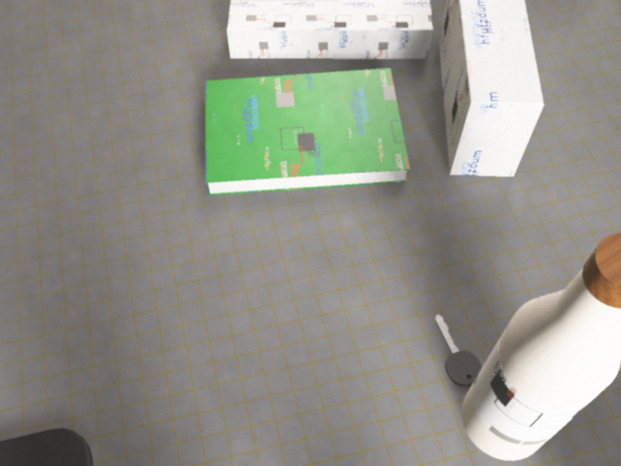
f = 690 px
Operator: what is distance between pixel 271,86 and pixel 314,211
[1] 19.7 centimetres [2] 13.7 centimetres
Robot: 2
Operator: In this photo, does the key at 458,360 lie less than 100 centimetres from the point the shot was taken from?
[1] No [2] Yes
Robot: 2
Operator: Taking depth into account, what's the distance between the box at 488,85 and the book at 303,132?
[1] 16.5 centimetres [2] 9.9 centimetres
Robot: 1
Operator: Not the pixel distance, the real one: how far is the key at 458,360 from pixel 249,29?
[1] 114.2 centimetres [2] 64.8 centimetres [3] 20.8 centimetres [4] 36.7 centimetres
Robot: 4
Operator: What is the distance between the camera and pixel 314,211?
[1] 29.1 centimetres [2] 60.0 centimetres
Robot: 2
